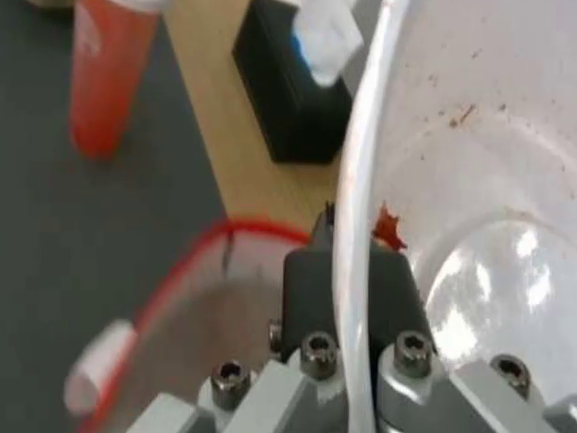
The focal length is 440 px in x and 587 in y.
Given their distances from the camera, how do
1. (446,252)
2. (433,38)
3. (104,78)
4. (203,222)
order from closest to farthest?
1. (433,38)
2. (446,252)
3. (104,78)
4. (203,222)

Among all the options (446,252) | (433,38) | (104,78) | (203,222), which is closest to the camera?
(433,38)

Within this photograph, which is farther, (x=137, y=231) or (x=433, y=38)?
(x=137, y=231)

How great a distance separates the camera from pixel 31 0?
59.3cm

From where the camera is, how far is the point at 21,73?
55.3 centimetres

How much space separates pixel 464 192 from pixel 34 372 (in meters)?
0.39

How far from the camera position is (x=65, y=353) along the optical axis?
418 millimetres

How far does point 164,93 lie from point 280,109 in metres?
0.17

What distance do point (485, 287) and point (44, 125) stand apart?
1.704 feet

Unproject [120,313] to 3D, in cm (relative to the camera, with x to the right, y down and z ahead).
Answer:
(-17.7, 7.7, 46.1)

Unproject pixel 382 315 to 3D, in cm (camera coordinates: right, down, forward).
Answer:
(2.3, 1.8, 10.7)

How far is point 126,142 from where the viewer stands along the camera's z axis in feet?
1.89

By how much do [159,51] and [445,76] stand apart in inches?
23.60

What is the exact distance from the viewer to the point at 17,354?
0.40m

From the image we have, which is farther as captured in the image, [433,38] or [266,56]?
[266,56]

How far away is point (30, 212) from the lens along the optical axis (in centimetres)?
47.0

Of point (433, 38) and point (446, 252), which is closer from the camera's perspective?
point (433, 38)

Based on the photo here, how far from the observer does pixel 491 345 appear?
189mm

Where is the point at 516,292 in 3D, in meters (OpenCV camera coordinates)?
(0.104, 0.026, 0.195)

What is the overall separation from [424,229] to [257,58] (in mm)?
570

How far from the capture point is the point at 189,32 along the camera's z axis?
2.492 feet

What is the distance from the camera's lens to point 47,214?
1.566 ft

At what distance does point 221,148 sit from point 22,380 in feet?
1.17
